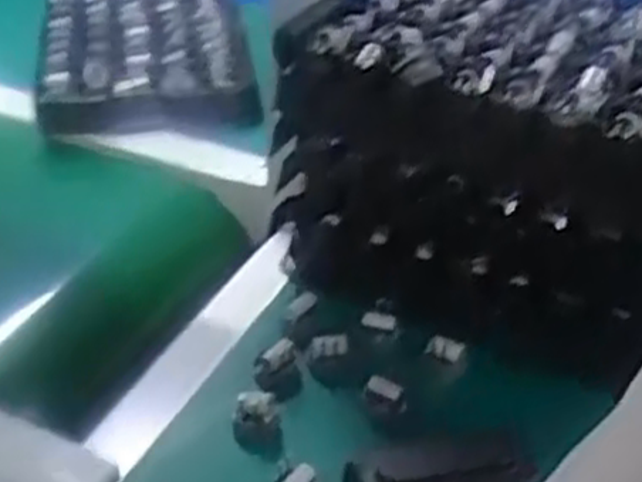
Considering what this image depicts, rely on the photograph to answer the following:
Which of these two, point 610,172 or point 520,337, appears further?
point 520,337

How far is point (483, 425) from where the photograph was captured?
633 mm

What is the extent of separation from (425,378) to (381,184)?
0.421 ft

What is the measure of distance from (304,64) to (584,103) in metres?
0.17

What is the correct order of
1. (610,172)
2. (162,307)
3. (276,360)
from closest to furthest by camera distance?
(610,172) → (276,360) → (162,307)

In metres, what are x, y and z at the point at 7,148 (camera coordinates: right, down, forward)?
(-0.257, -0.076, 0.855)

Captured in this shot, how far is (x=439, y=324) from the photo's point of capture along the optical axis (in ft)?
2.30

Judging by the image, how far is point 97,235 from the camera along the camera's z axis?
909 mm

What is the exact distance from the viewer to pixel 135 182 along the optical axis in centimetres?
88.0

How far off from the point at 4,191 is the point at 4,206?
0.01 meters

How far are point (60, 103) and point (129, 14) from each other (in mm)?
221

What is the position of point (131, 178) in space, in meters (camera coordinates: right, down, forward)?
(-0.158, -0.052, 0.874)

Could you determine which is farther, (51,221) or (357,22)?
(51,221)

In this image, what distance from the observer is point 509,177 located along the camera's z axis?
2.114ft

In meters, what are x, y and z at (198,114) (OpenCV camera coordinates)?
(-0.112, -0.116, 0.960)

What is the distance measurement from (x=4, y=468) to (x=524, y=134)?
354 mm

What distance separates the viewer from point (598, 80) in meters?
0.64

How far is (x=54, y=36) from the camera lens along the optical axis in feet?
3.44

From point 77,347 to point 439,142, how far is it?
35.0 centimetres

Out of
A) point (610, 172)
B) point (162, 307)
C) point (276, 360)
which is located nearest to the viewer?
point (610, 172)

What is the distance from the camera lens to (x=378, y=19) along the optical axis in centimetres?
70.8

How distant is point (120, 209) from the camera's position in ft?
2.93
